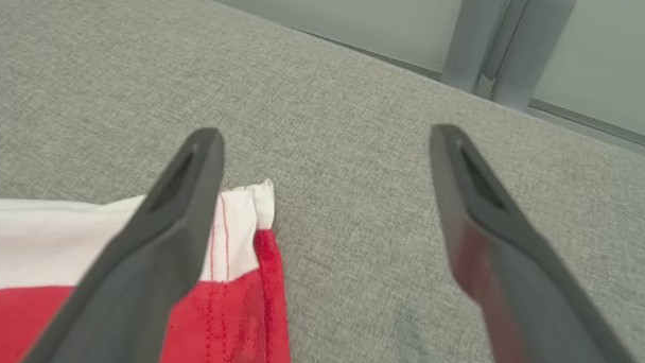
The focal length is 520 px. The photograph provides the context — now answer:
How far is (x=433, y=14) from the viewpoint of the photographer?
0.54m

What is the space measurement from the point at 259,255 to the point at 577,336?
0.412ft

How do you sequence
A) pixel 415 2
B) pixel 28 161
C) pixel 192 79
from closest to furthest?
pixel 28 161 < pixel 192 79 < pixel 415 2

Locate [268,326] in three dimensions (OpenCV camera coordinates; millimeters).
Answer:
(-17, 45, 172)

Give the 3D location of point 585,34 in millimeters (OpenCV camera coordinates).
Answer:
(254, -141, 495)

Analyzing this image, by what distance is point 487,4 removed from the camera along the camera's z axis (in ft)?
1.59

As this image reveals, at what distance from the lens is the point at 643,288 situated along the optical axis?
191 mm

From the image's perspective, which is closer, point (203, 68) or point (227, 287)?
point (227, 287)

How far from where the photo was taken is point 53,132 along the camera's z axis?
213mm

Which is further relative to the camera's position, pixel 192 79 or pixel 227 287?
pixel 192 79

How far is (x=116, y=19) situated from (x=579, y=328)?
25.9 centimetres

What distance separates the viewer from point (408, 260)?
191mm

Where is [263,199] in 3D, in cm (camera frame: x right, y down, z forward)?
(-2.1, 0.6, 19.0)

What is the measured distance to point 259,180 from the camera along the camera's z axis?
0.20 metres

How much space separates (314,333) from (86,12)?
20.3cm

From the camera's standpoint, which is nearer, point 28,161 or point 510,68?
point 28,161

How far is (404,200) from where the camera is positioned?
0.20 m

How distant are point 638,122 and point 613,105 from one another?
32 mm

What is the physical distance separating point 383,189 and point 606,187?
0.10 m

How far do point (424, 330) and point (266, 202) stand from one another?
0.220ft

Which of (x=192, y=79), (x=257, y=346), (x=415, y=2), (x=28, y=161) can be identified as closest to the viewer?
(x=257, y=346)

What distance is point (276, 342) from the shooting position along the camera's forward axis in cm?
17.0

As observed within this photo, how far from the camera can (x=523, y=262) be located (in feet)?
0.26
